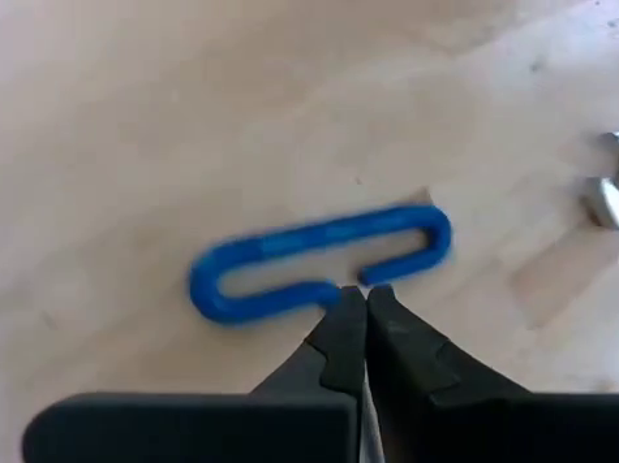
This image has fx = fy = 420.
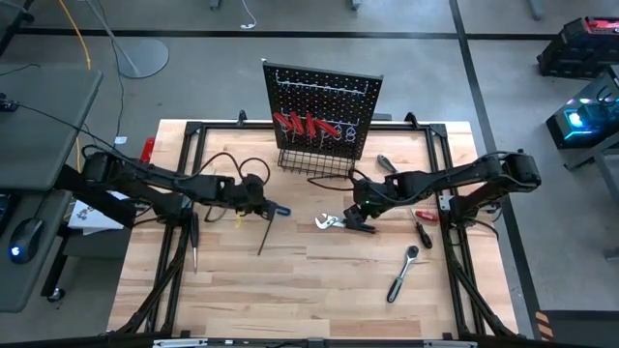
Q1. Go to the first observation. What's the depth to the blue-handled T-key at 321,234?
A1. Close to 0.153 metres.

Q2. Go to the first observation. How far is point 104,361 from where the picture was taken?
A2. Estimated at 0.127 metres.

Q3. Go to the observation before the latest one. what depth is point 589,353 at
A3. 0.200 metres.

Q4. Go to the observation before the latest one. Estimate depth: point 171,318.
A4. 0.134 metres.

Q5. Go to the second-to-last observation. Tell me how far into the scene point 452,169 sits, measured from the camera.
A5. Depth: 0.178 metres.

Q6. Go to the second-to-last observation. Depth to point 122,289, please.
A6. About 0.130 metres from the camera.

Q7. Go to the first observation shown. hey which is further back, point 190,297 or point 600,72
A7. I think point 600,72.

